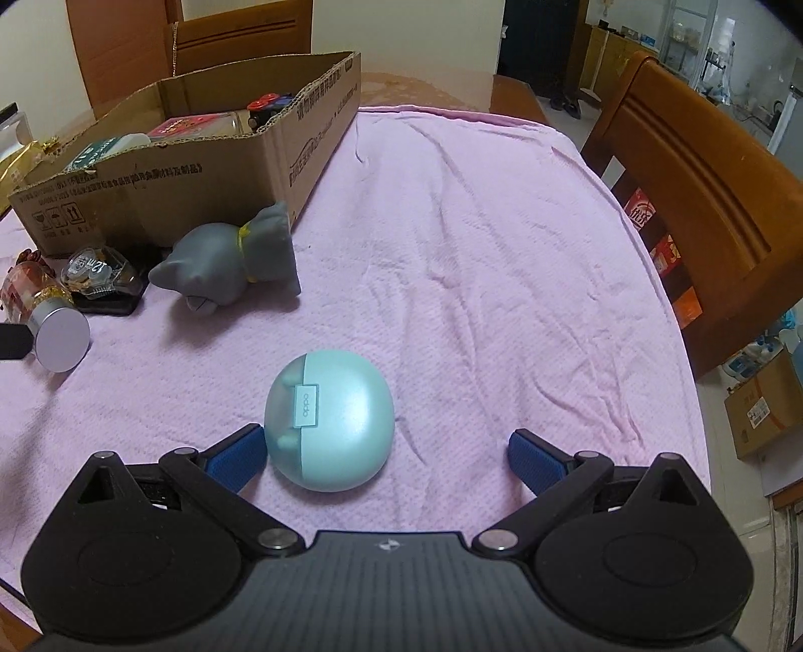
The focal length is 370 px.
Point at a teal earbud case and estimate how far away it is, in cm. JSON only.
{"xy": [331, 419], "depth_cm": 13.4}
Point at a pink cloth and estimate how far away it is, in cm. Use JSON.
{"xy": [477, 251], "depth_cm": 21.1}
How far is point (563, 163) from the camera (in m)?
0.28
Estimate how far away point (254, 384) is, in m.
0.16
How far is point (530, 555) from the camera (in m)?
0.06
